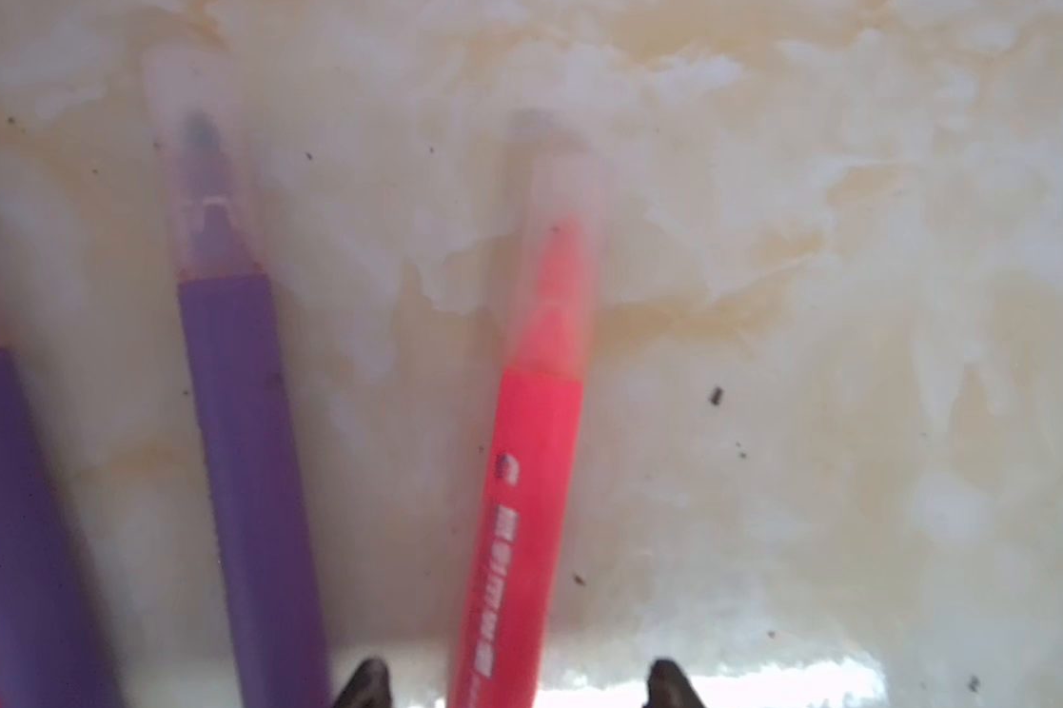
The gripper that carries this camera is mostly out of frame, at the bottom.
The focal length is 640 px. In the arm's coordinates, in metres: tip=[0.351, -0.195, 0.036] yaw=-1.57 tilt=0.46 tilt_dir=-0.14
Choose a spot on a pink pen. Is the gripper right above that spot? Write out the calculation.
Pink pen: pixel (553, 303)
Spot straight below the gripper: (500, 640)
Gap right in the image ≈ 0.011 m
Gap up in the image ≈ 0.056 m
Image right, in the arm's axes = (cos(yaw), sin(yaw)) = (cos(-1.57), sin(-1.57)) = (0.001, -1.000)
Image up, in the arm's axes = (-sin(yaw), cos(yaw)) = (1.000, 0.001)
Move = gap right × image right + gap up × image up = 0.011 × (0.001, -1.000) + 0.056 × (1.000, 0.001) = (0.056, -0.011) m
Goal = tip + move = (0.351, -0.195) + (0.056, -0.011) = (0.407, -0.206) m
Distance to move = √(0.056² + (-0.011)²) = 0.057 m
Lined up (within 0.02 m)? 0.057 ≥ 0.02, so no
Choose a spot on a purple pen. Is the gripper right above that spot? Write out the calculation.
Purple pen: pixel (224, 287)
Spot straight below the gripper: (500, 640)
Gap right in the image ≈ -0.046 m
Gap up in the image ≈ 0.058 m
Image right, in the arm's axes = (cos(yaw), sin(yaw)) = (cos(-1.57), sin(-1.57)) = (0.001, -1.000)
Image up, in the arm's axes = (-sin(yaw), cos(yaw)) = (1.000, 0.001)
Move = gap right × image right + gap up × image up = -0.046 × (0.001, -1.000) + 0.058 × (1.000, 0.001) = (0.058, 0.046) m
Goal = tip + move = (0.351, -0.195) + (0.058, 0.046) = (0.409, -0.149) m
Distance to move = √(0.058² + 0.046²) = 0.074 m
Lined up (within 0.02 m)? 0.074 ≥ 0.02, so no
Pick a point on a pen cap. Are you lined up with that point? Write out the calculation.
Pen cap: pixel (191, 88)
Spot straight below the gripper: (500, 640)
Gap right in the image ≈ -0.055 m
Gap up in the image ≈ 0.092 m
Image right, in the arm's axes = (cos(yaw), sin(yaw)) = (cos(-1.57), sin(-1.57)) = (0.001, -1.000)
Image up, in the arm's axes = (-sin(yaw), cos(yaw)) = (1.000, 0.001)
Move = gap right × image right + gap up × image up = -0.055 × (0.001, -1.000) + 0.092 × (1.000, 0.001) = (0.092, 0.055) m
Goal = tip + move = (0.351, -0.195) + (0.092, 0.055) = (0.443, -0.140) m
Distance to move = √(0.092² + 0.055²) = 0.107 m
Lined up (within 0.02 m)? 0.107 ≥ 0.02, so no
